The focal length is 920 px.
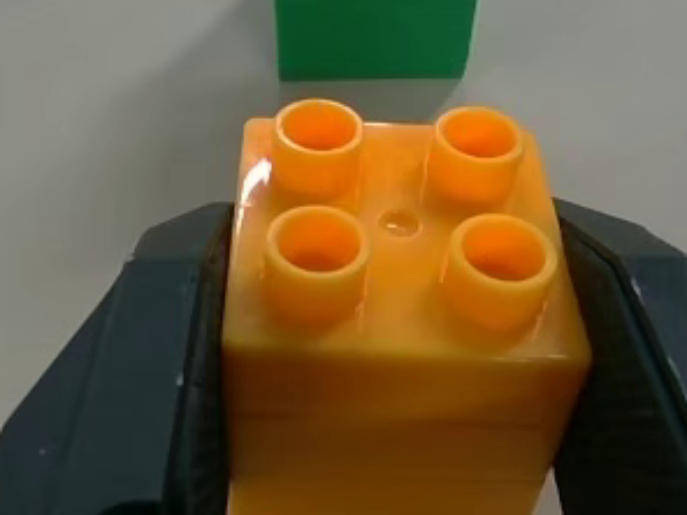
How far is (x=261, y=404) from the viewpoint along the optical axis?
81 millimetres

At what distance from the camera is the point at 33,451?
6.3 centimetres

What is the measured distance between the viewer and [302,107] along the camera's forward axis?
3.54 inches

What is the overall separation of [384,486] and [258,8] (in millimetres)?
103

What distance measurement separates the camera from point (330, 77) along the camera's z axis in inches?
6.22

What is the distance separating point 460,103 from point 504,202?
0.230 feet

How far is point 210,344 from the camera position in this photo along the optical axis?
0.245 feet

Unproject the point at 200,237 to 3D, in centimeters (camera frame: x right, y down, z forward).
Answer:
(-1.3, -0.2, 8.3)

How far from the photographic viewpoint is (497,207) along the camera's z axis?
0.087 meters

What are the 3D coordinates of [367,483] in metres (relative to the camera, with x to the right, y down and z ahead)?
(0.002, 0.021, 0.089)

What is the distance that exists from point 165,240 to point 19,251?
6.1 centimetres

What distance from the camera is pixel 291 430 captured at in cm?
8.3

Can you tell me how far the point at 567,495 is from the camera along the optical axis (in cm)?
8.5

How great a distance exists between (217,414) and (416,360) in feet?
0.056

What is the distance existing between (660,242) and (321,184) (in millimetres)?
31

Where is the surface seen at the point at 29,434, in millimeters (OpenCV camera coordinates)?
(-22, 12, 64)

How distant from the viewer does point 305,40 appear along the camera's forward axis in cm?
15.2
